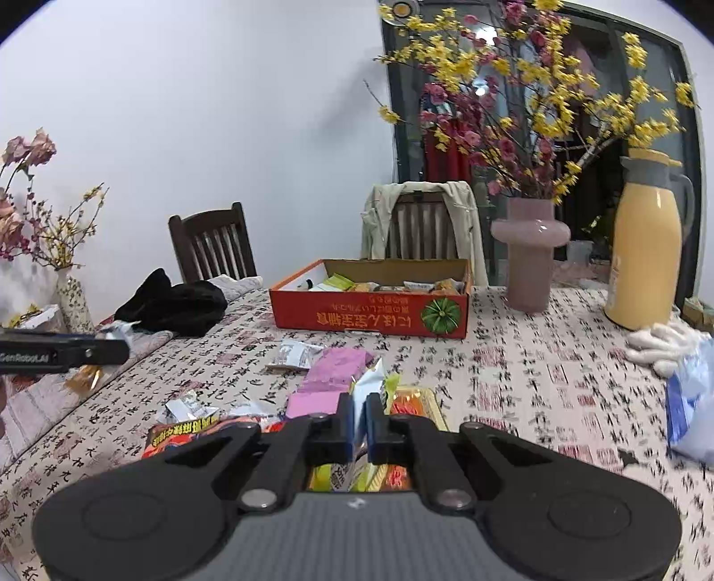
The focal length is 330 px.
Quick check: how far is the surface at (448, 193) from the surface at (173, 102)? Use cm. 112.0 cm
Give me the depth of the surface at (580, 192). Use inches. 109.0 in
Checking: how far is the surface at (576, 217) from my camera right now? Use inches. 113.4 in
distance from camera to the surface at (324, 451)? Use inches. 3.4 in
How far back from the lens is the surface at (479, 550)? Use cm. 4.2 cm
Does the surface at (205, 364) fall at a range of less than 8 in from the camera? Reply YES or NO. NO
